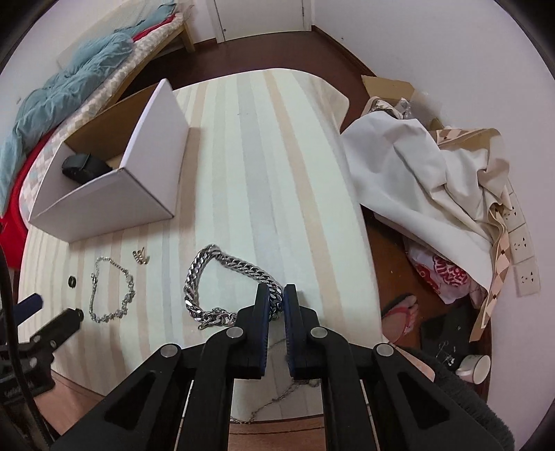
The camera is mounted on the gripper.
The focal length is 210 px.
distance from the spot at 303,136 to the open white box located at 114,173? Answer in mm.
161mm.
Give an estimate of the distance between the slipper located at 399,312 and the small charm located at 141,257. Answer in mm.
569mm.
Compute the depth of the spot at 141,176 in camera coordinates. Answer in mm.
119mm.
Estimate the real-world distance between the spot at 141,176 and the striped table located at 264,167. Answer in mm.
100mm.
